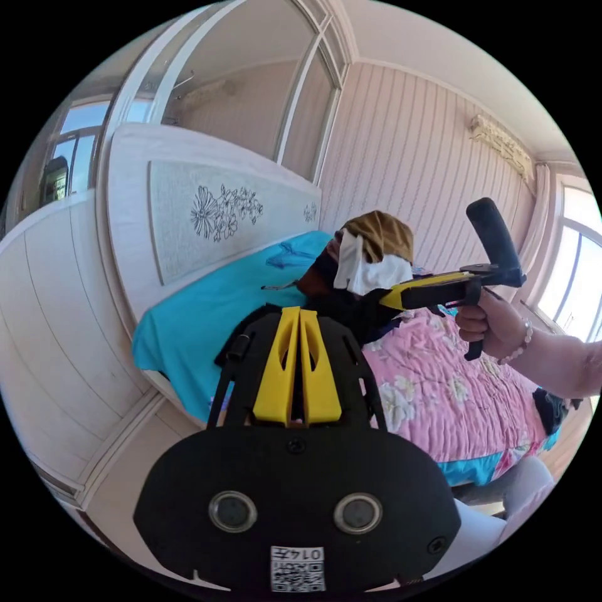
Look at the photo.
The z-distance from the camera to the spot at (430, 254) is 6.4 feet.
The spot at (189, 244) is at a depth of 1.8 feet.
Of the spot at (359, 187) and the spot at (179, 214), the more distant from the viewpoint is the spot at (359, 187).
